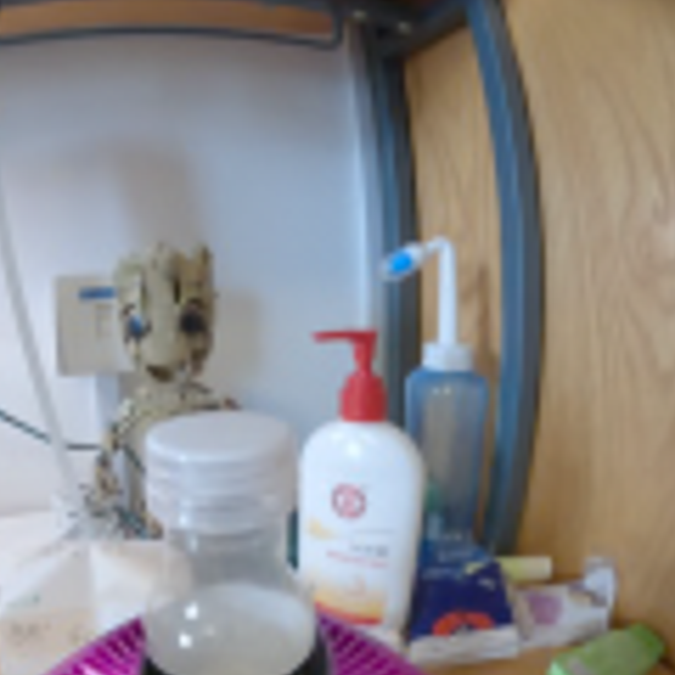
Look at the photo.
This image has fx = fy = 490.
Let me know whether point column 53, row 362 is farther from the camera than 800 millimetres. (yes/no)

No

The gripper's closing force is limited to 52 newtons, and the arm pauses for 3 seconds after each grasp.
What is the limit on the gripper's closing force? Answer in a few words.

52 newtons

distance from camera to the point at pixel column 447, row 402?

The point at pixel column 447, row 402 sits about 353 millimetres away.

Point column 520, row 70 and point column 295, row 374: which one is nearer to the camera?

That would be point column 520, row 70.

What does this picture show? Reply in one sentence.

A blurry view of bottles, a clear jar with a white lid, small packets and a tree-like figure in front of a pale wall and a wooden panel.

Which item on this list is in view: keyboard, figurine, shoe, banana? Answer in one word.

Figurine

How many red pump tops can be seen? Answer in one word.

One

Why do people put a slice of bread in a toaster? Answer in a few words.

To brown and crisp it

